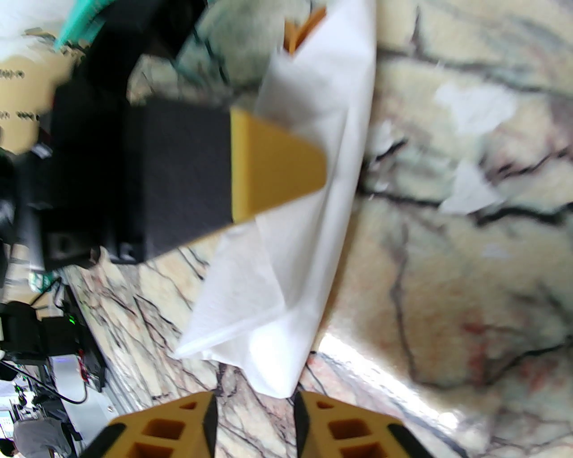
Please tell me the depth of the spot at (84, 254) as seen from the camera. approximately 9.8 cm
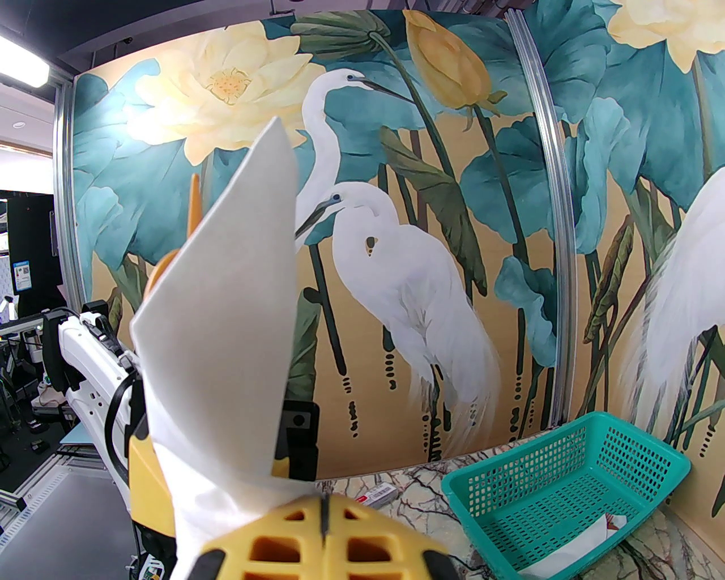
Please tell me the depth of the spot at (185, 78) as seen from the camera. approximately 61.8 cm
